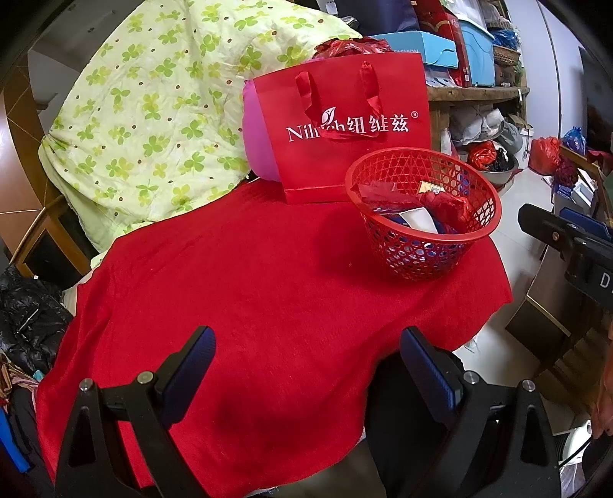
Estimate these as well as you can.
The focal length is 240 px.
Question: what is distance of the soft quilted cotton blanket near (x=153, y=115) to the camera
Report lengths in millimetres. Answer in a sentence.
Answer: The depth is 751 millimeters.

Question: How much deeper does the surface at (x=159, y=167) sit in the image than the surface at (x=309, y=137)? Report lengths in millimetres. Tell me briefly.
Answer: by 392 millimeters

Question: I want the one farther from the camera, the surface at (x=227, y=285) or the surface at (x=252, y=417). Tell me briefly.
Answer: Looks like the surface at (x=227, y=285).

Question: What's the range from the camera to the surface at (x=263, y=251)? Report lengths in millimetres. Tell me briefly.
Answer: About 495 millimeters.

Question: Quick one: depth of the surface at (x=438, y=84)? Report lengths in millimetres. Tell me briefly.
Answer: Roughly 477 millimeters.

